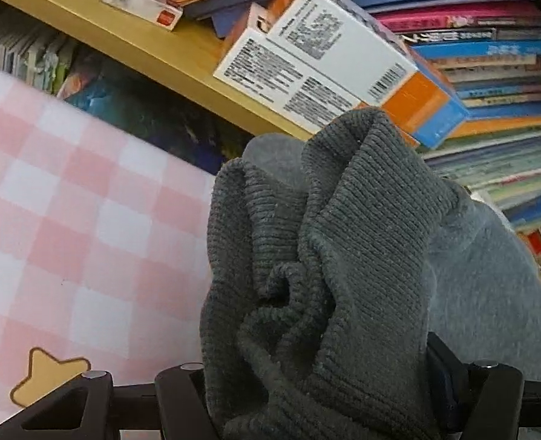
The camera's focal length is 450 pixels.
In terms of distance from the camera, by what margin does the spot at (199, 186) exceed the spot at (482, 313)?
0.13 metres
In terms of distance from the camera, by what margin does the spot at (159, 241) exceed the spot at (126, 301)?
0.03 metres
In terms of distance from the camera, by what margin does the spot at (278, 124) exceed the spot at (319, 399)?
0.19 metres
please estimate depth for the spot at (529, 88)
0.34 metres
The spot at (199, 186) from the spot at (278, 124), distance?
0.06 metres
